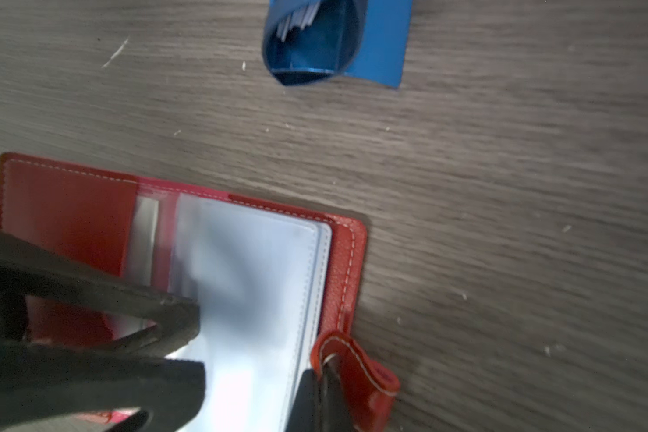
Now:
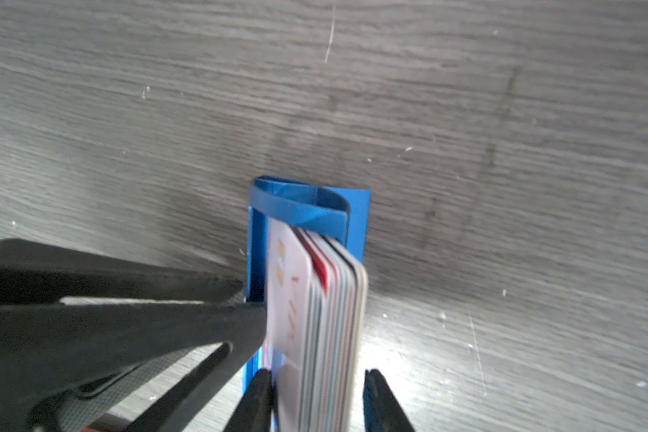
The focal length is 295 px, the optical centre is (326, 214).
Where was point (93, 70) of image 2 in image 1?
out of view
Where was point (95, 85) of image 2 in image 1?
out of view
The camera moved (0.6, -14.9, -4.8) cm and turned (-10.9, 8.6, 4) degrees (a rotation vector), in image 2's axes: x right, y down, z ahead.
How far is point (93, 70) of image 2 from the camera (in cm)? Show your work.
Match in image 1: out of view, so can't triangulate
Estimated depth: about 13.3 cm
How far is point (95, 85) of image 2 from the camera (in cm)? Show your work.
Match in image 1: out of view, so can't triangulate
Estimated depth: about 13.4 cm
